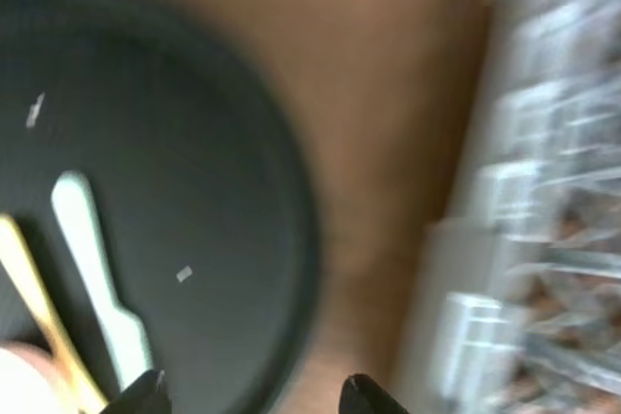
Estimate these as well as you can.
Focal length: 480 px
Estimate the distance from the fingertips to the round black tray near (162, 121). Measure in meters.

0.259 meters in a straight line.

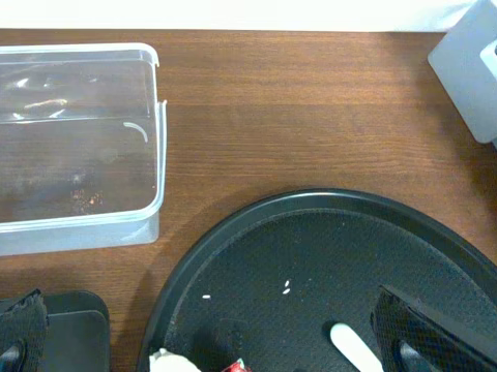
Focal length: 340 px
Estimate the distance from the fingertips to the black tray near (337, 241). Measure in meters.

0.282 meters in a straight line.

